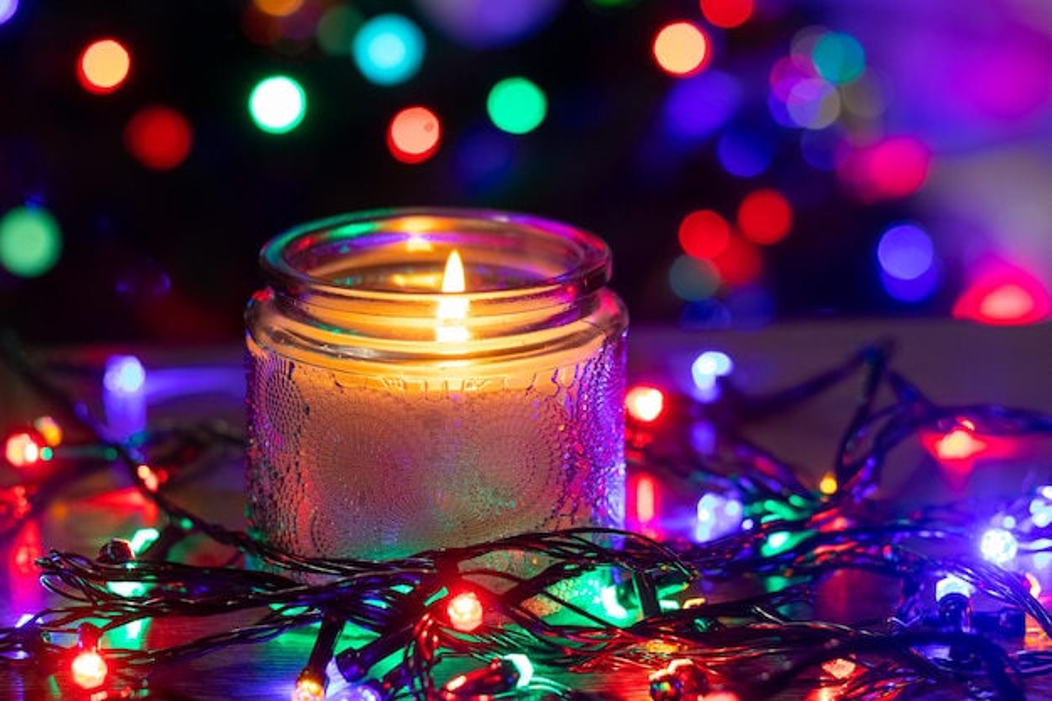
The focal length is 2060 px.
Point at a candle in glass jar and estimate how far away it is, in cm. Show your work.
Location: (432, 382)
Edges: (251, 422), (624, 342)
Apparent size = sqrt((624 - 251)**2 + (422 - 342)**2) = 381 px
Physical size ~ 7.8 cm
Distance = focal length * physical size / apparent size = 2060 * 7.8 / 381 = 42.2 cm
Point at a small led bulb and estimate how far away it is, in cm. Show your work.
Location: (89, 659)
Edges: (88, 624), (89, 688)
Apparent size = sqrt((89 - 88)**2 + (688 - 624)**2) = 64 px
Physical size ~ 1.2 cm
Distance = focal length * physical size / apparent size = 2060 * 1.2 / 64 = 38.6 cm
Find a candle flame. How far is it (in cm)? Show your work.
Location: (452, 303)
Edges: (451, 342), (454, 251)
Apparent size = sqrt((454 - 451)**2 + (342 - 251)**2) = 91 px
Physical size ~ 1.8 cm
Distance = focal length * physical size / apparent size = 2060 * 1.8 / 91 = 40.7 cm
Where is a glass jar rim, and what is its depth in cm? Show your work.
Location: (431, 221)
Edges: (259, 254), (609, 251)
Apparent size = sqrt((609 - 259)**2 + (254 - 251)**2) = 350 px
Physical size ~ 7.7 cm
Distance = focal length * physical size / apparent size = 2060 * 7.7 / 350 = 45.3 cm
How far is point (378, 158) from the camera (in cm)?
67.9
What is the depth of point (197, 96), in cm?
65.9
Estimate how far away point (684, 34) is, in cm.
70.3
